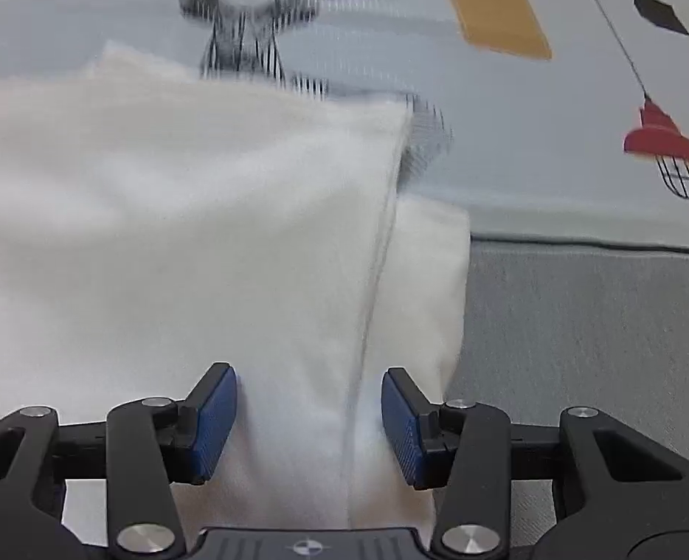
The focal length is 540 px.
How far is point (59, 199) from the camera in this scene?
0.197m

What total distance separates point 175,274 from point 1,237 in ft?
0.272

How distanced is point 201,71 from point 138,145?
68 mm

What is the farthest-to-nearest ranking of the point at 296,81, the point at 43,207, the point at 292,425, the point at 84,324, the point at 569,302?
the point at 296,81 > the point at 569,302 > the point at 43,207 > the point at 84,324 > the point at 292,425

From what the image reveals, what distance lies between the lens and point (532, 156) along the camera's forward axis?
264mm

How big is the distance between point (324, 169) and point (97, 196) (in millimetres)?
89

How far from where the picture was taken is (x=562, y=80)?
0.295 meters

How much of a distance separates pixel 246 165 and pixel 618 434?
0.530 feet

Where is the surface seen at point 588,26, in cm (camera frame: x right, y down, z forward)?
(17.1, -17.1, 32.7)

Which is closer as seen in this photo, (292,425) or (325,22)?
(292,425)

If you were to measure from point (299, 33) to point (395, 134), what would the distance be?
0.109 metres

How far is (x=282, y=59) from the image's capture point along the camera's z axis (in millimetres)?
266

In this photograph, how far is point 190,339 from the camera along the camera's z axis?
0.509 feet

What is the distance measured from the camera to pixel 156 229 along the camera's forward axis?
0.622ft

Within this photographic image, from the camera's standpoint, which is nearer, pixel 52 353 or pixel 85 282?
pixel 52 353

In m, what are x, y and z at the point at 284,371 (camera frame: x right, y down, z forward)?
(-0.016, 0.025, 0.149)

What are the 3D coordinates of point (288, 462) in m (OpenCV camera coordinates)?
(-0.014, 0.049, 0.141)

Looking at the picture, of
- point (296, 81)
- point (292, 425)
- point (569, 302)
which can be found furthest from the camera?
point (296, 81)

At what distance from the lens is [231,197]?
0.193 m

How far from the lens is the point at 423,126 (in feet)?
0.851

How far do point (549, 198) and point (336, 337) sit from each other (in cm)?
15.3

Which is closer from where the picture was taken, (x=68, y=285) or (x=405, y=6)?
(x=68, y=285)

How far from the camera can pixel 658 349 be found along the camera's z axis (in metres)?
0.227
